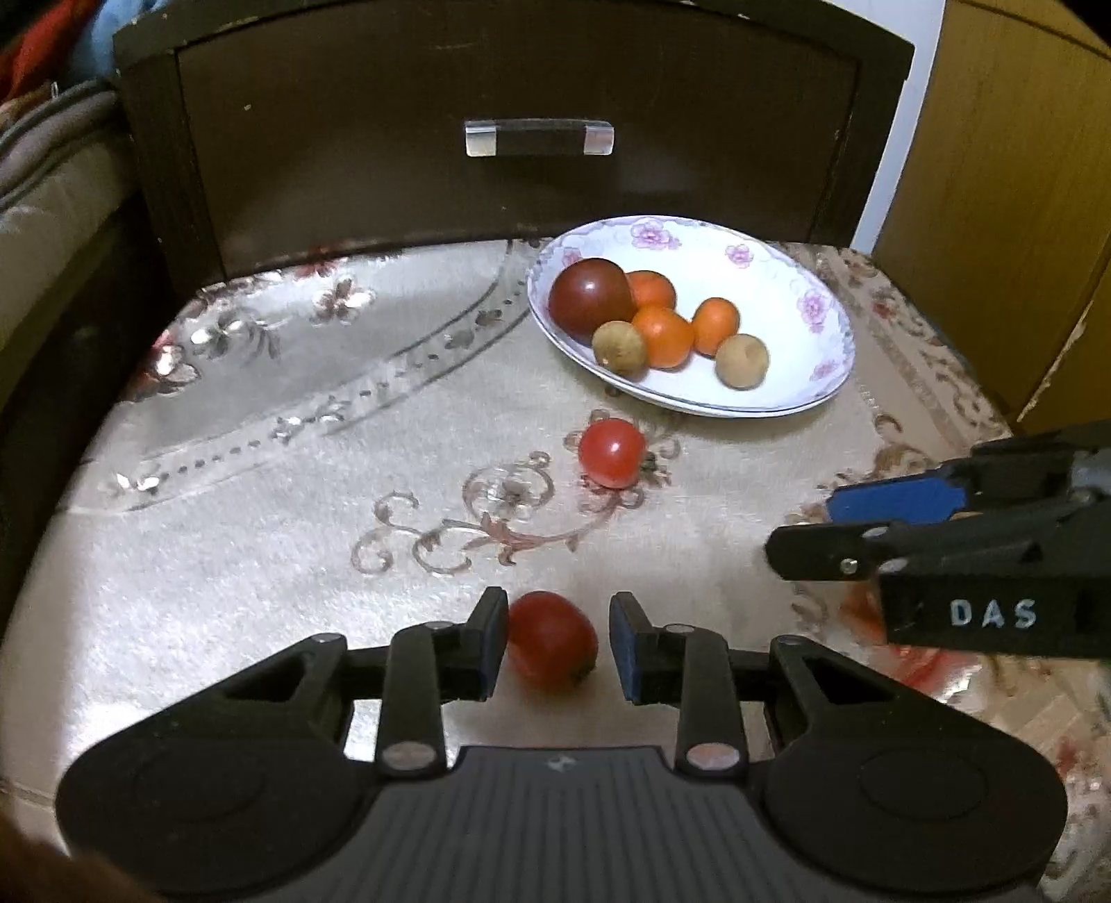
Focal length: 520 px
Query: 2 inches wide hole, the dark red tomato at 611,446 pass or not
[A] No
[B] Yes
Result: B
